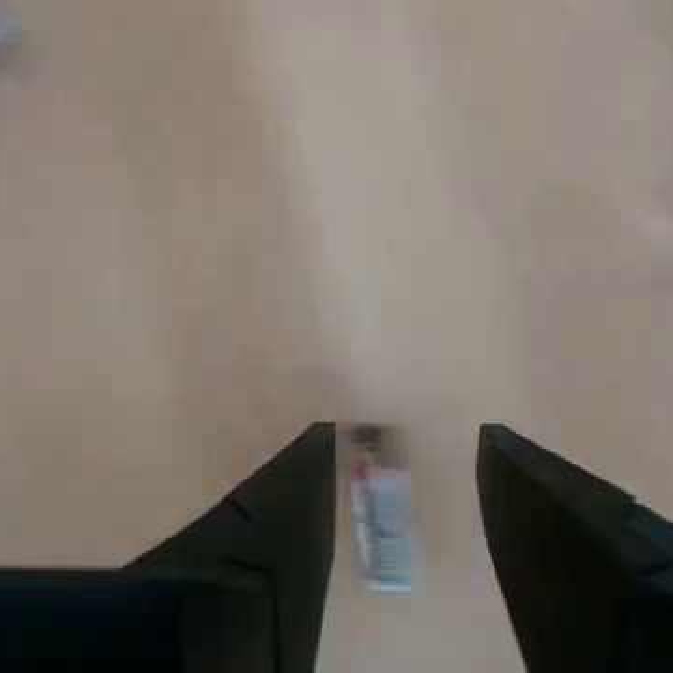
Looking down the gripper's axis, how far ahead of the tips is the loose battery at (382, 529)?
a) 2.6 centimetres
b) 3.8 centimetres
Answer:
b
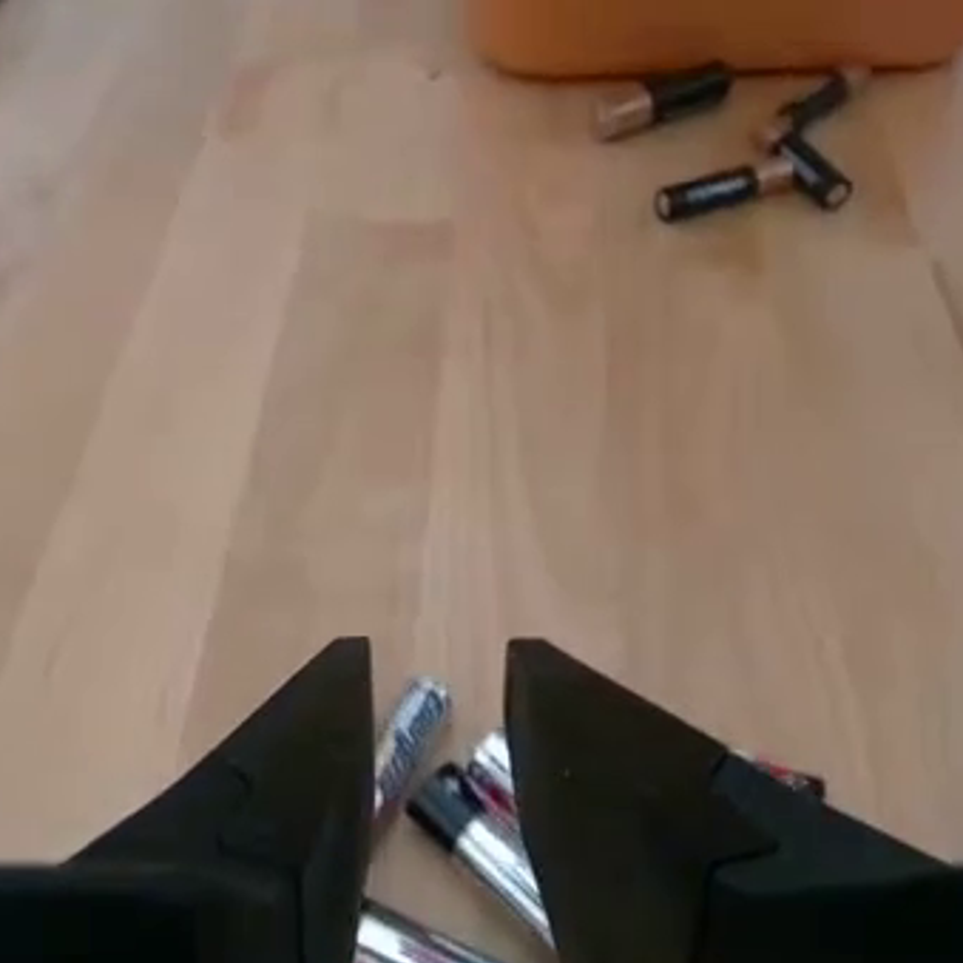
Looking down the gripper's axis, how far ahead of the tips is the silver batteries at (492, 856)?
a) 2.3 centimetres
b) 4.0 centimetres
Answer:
b
